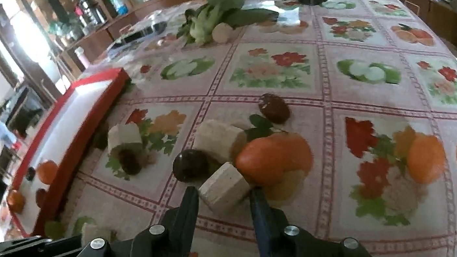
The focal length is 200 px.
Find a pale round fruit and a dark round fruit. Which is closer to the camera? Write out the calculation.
Pale round fruit: pixel (222, 33), depth ≈ 26.9 cm
Dark round fruit: pixel (191, 166), depth ≈ 14.4 cm
Depths: 14.4 < 26.9
Closer to the camera: dark round fruit
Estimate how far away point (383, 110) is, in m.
0.142
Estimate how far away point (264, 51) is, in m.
0.239
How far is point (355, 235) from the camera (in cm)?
9.9
